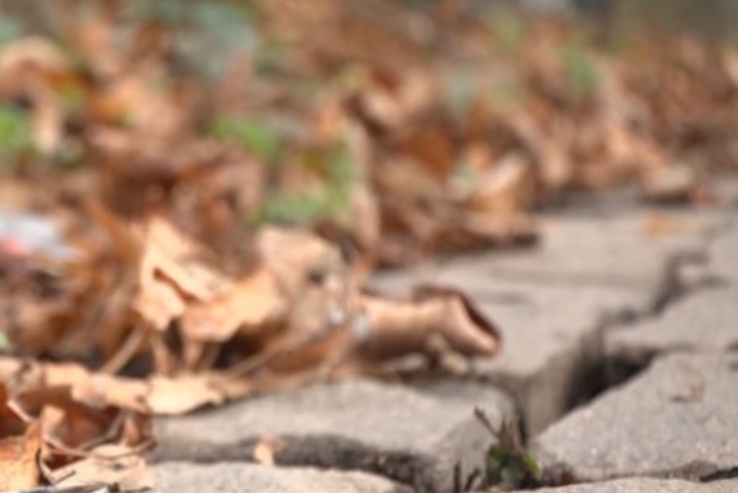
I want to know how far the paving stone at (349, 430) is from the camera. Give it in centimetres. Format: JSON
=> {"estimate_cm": 42.5}
